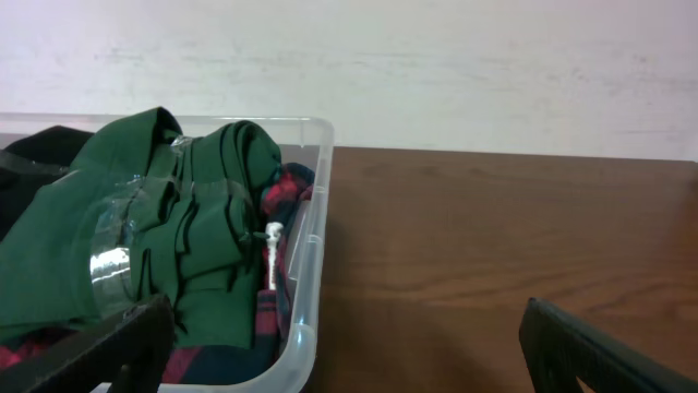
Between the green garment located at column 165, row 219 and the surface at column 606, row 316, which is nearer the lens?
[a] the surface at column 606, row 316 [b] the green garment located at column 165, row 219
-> b
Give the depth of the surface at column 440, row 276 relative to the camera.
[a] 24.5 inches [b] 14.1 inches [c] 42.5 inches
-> b
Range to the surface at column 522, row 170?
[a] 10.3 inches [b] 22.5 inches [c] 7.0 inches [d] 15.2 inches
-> b
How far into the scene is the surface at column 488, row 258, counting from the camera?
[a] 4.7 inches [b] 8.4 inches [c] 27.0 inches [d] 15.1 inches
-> d
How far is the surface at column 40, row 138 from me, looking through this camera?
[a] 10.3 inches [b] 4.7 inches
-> a
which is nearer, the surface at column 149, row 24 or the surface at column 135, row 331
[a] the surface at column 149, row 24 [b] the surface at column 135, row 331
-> b
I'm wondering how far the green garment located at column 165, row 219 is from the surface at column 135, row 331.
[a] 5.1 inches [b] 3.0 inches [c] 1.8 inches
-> a
